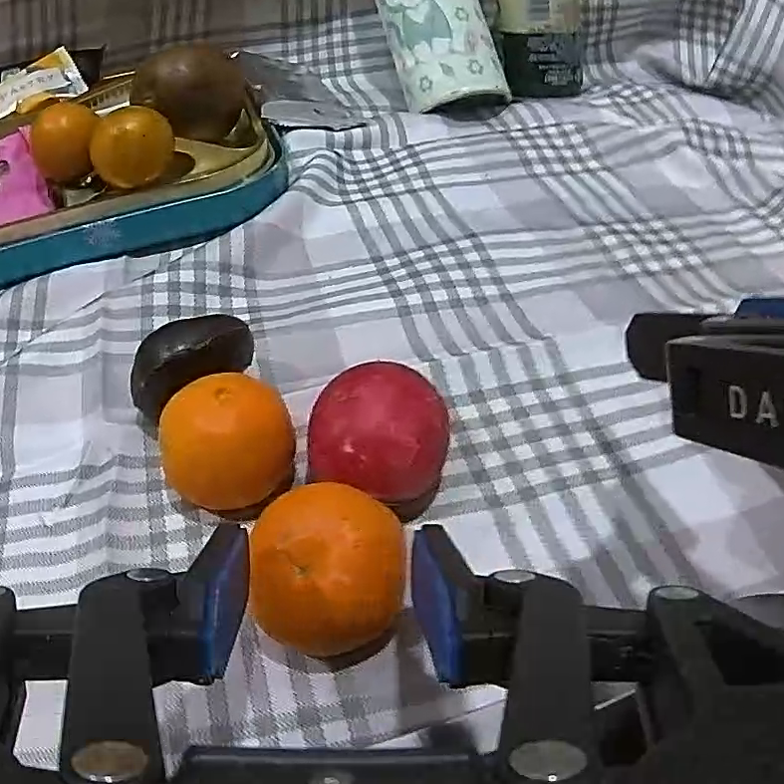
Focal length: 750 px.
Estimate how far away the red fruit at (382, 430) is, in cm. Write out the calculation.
Actual size ~ 3.9 cm
Opposite edges: (310, 412), (448, 447)
Size in the image = sqrt((448 - 310)**2 + (447 - 412)**2) = 142 px
Depth = focal length * actual size / size in the image = 750 * 3.9 / 142 = 20.6 cm
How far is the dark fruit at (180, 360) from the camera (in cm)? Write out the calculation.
Actual size ~ 4.2 cm
Opposite edges: (130, 390), (244, 323)
Size in the image = sqrt((244 - 130)**2 + (390 - 323)**2) = 132 px
Depth = focal length * actual size / size in the image = 750 * 4.2 / 132 = 23.9 cm
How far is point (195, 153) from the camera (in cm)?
33.1
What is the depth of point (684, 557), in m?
0.189
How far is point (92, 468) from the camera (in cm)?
23.1
